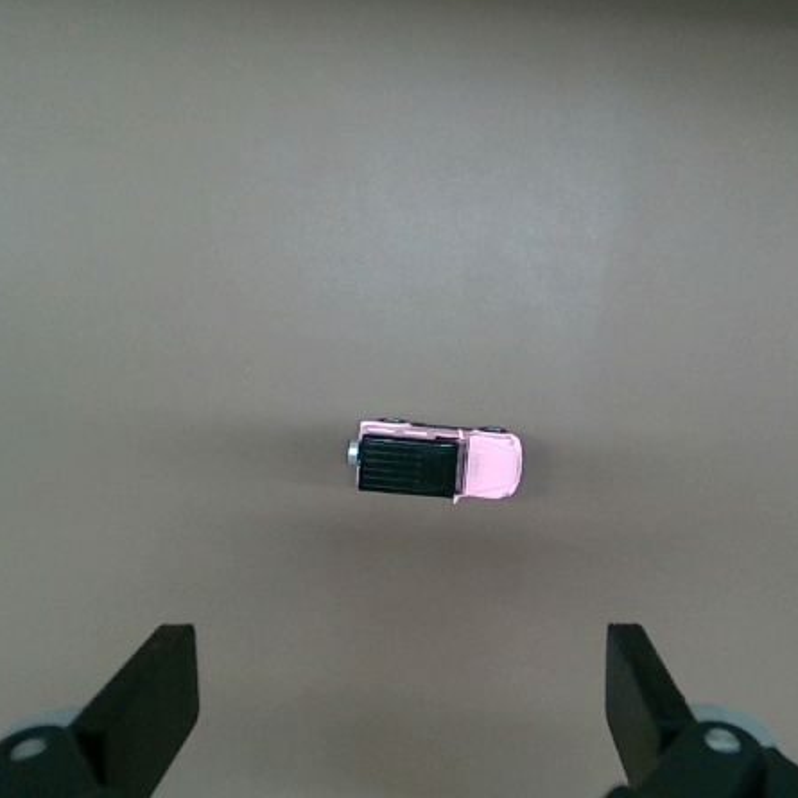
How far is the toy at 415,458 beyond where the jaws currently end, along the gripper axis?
Around 33.8 centimeters
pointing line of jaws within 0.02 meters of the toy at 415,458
No
